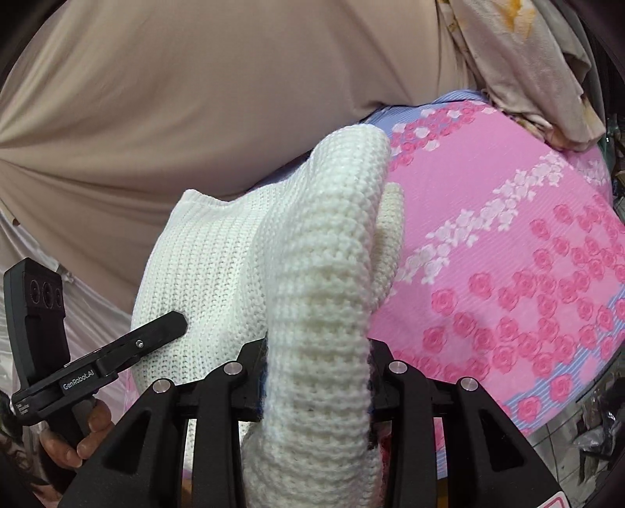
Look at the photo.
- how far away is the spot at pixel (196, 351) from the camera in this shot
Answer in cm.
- approximately 14.4 centimeters
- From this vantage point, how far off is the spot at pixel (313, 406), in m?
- approximately 0.067 meters
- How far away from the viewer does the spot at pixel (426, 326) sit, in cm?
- approximately 27.8 centimeters
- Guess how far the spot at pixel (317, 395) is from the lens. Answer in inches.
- approximately 2.7 inches
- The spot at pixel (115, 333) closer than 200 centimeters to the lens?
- yes
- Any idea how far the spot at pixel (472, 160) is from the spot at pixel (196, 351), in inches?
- approximately 19.1 inches
